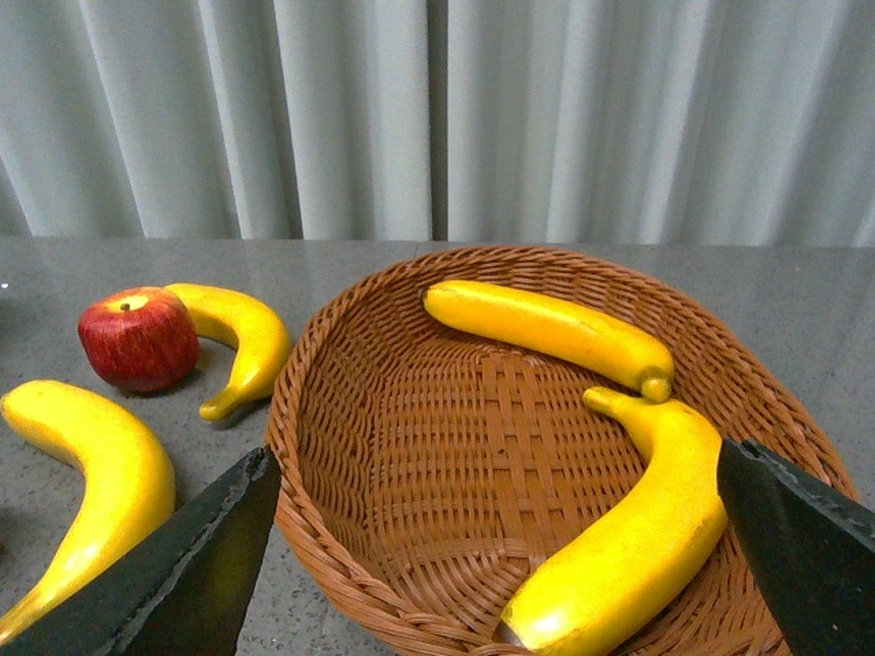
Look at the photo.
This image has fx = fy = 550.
What horizontal-and-vertical displacement aligns the gripper with the yellow banana at [606, 584]? Answer in inches.
=> 2.1 inches to the right; 4.2 inches down.
What forward advance puts the fingertips level with the red apple? Answer in inches.
=> 8.8 inches.
Quick check: fingertips to the small curved banana at [229, 317], along the approach axis, how far? Answer in inches.
=> 11.0 inches.
On which side, left or right, of the fingers is the small curved banana at [229, 317]?
=> Left.
